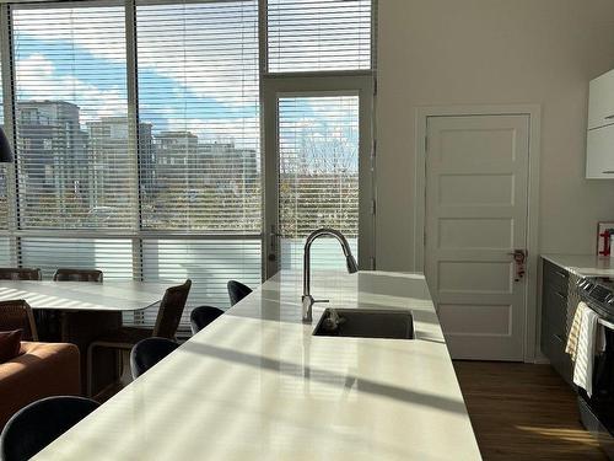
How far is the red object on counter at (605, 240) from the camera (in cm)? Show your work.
Endpoints: (607, 228), (605, 256)
Physical size ≈ 22.8 cm
Size in pixels = sqrt((607 - 605)^2 + (256 - 228)^2) = 28 px
Focal length ≈ 550 px
Depth = focal length * physical size / size in pixels = 550 * 22.8 / 28 = 447.9 cm
